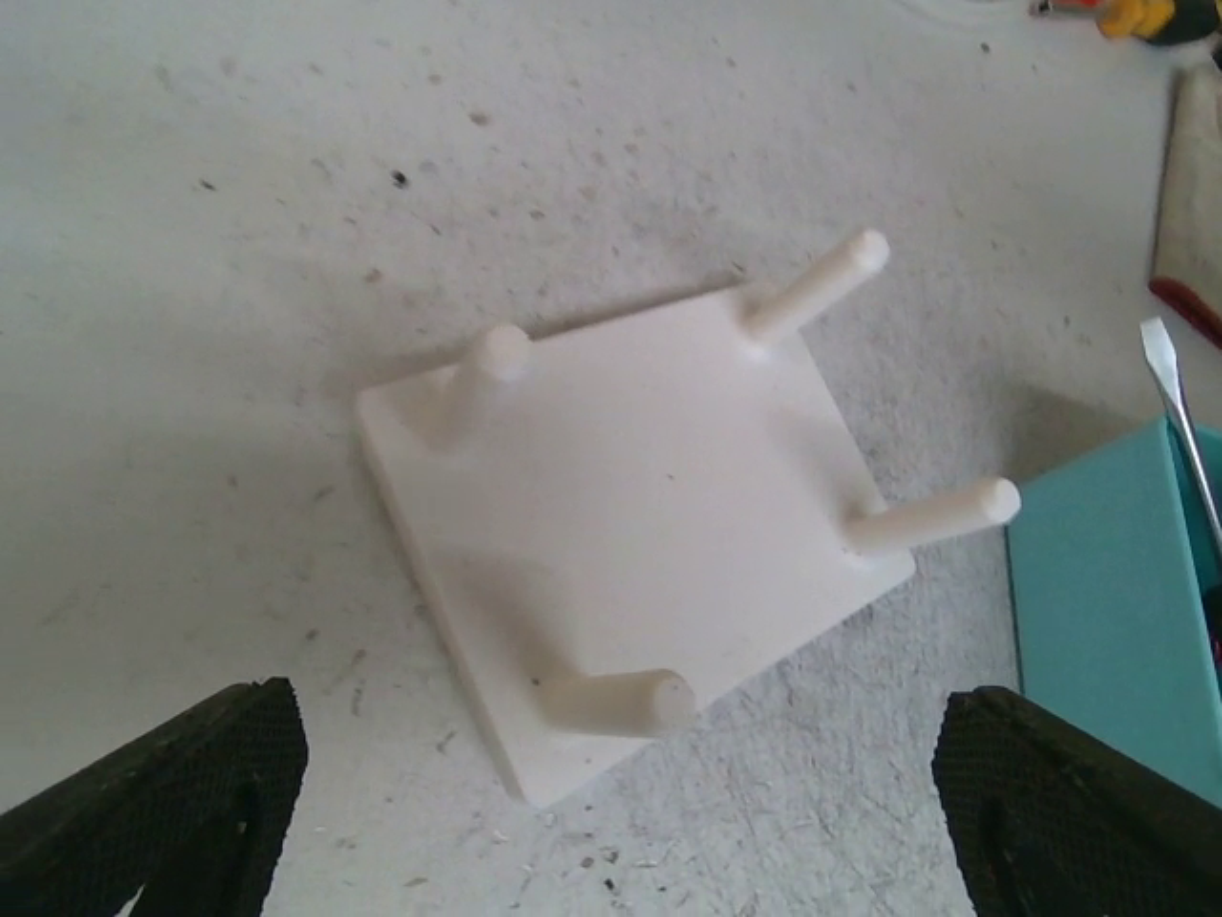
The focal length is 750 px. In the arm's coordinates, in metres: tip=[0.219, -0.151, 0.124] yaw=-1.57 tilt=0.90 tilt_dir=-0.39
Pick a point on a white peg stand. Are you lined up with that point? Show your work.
White peg stand: pixel (634, 501)
Going straight down, the gripper lands at: (440, 740)
Offset right in the picture ≈ 0.048 m
Offset up in the picture ≈ 0.068 m
Picture right, in the arm's axes = (cos(yaw), sin(yaw)) = (cos(-1.57), sin(-1.57)) = (0.001, -1.000)
Picture up, in the arm's axes = (-sin(yaw), cos(yaw)) = (1.000, 0.001)
Move = offset right · picture right + offset up · picture up = 0.048 · (0.001, -1.000) + 0.068 · (1.000, 0.001) = (0.068, -0.048) m
Goal = tip + move = (0.219, -0.151) + (0.068, -0.048) = (0.287, -0.199) m
Distance to move = √(0.068² + (-0.048)²) = 0.083 m
Lined up (within 0.02 m)? 0.083 ≥ 0.02, so no
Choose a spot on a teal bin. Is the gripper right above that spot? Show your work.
Teal bin: pixel (1114, 564)
Going straight down, the gripper lands at: (440, 740)
Offset right in the picture ≈ 0.219 m
Offset up in the picture ≈ 0.058 m
Picture right, in the arm's axes = (cos(yaw), sin(yaw)) = (cos(-1.57), sin(-1.57)) = (0.001, -1.000)
Picture up, in the arm's axes = (-sin(yaw), cos(yaw)) = (1.000, 0.001)
Move = offset right · picture right + offset up · picture up = 0.219 · (0.001, -1.000) + 0.058 · (1.000, 0.001) = (0.058, -0.219) m
Goal = tip + move = (0.219, -0.151) + (0.058, -0.219) = (0.277, -0.370) m
Distance to move = √(0.058² + (-0.219)²) = 0.227 m
Lined up (within 0.02 m)? 0.227 ≥ 0.02, so no
